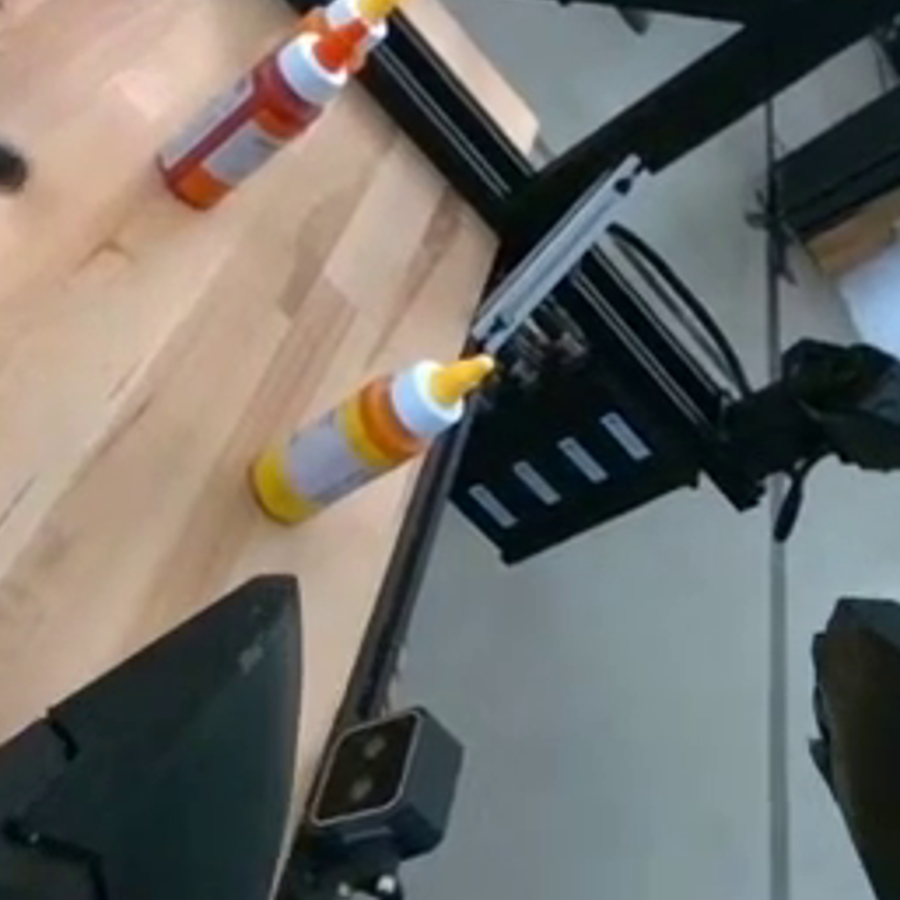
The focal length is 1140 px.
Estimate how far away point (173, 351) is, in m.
0.474
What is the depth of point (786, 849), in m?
2.334
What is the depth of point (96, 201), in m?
0.476
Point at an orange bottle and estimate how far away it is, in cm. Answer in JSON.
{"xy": [285, 92], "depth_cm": 47.3}
